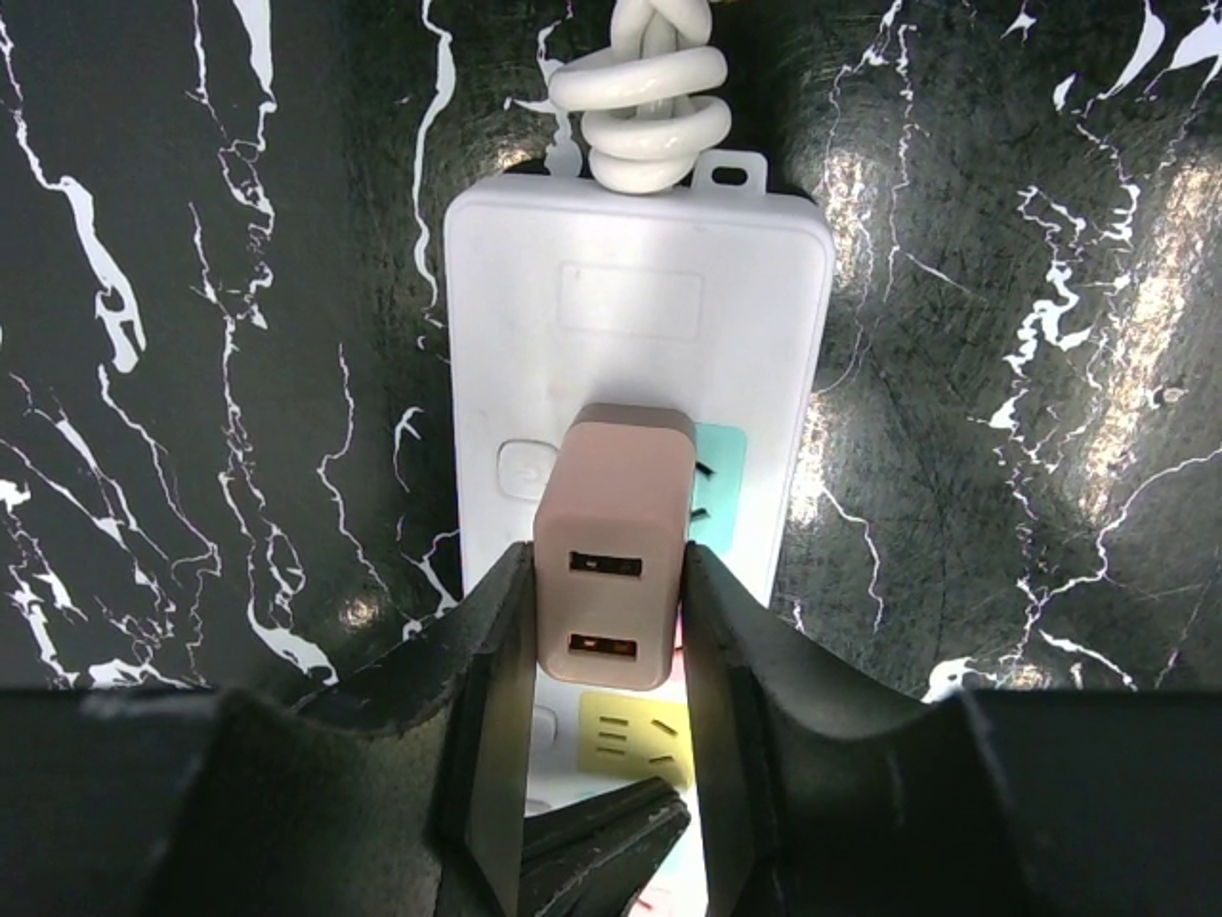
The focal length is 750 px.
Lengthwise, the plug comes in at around 5.6 cm.
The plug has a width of 2.6 cm.
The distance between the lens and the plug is 12.7 cm.
